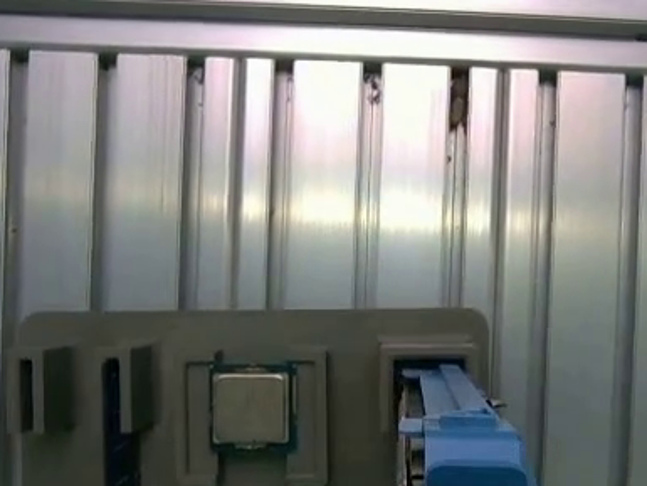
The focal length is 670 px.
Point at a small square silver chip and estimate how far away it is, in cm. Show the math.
Position in the image: (247, 399)
Edge pixels: (212, 409), (288, 409)
Span in the image = 288 − 212 = 76 px
Physical span ≈ 3.2 cm
Depth = focal length × physical span / span in the image = 670 × 3.2 / 76 = 28.2 cm
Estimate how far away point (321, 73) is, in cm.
30.3
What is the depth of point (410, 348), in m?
0.265
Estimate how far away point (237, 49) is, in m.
0.301
